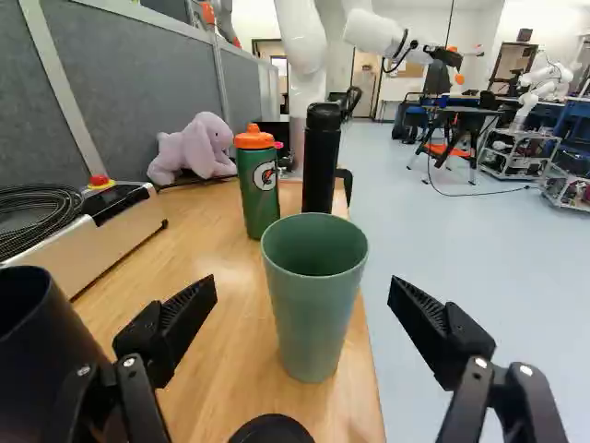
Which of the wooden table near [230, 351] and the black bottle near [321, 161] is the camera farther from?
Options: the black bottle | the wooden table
the black bottle

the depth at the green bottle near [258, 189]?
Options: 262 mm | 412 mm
412 mm

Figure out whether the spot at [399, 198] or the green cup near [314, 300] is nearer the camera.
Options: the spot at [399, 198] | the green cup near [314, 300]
the green cup near [314, 300]

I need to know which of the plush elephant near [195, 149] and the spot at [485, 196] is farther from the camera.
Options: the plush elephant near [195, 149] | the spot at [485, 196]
the spot at [485, 196]

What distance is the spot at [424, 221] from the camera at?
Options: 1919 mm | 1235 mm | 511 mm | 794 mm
1919 mm

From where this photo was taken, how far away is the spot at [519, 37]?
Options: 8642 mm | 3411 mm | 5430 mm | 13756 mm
5430 mm

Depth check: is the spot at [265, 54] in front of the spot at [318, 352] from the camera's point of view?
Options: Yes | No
No

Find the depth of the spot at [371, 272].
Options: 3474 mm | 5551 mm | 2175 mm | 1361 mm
1361 mm

